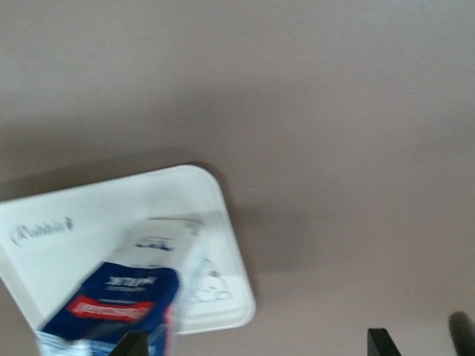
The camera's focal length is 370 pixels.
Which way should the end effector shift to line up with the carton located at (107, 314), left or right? left
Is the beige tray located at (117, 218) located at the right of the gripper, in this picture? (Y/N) N
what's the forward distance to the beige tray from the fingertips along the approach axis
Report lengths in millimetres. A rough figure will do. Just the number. 267
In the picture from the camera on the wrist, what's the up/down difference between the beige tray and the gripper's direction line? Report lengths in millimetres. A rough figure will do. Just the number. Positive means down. -8
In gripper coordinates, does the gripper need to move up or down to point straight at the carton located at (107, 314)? down
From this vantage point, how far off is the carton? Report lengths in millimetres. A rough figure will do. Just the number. 266
